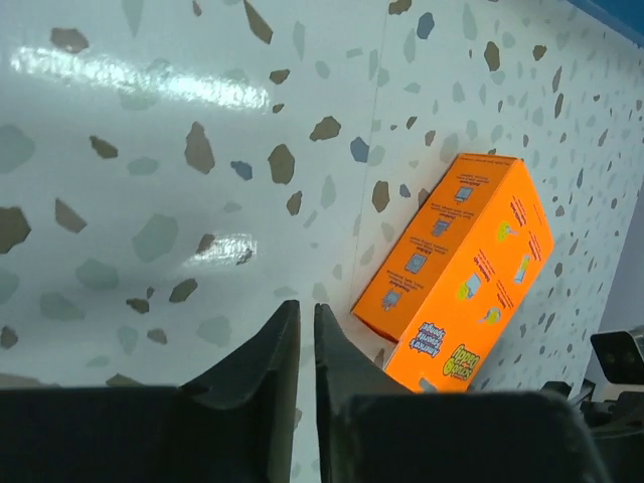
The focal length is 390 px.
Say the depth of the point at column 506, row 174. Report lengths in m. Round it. 0.23 m
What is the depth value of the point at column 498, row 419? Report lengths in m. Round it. 0.03 m
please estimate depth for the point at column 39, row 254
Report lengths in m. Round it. 0.14 m
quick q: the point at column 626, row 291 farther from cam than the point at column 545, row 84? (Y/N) Y
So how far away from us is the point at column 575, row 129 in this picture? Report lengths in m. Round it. 0.37 m
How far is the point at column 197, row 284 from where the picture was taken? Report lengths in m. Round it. 0.18 m
